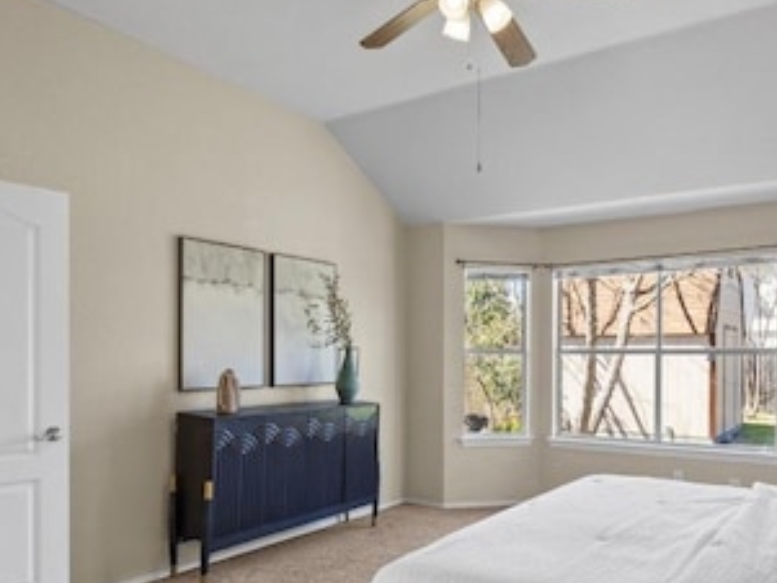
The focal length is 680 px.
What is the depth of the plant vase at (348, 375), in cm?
466.0
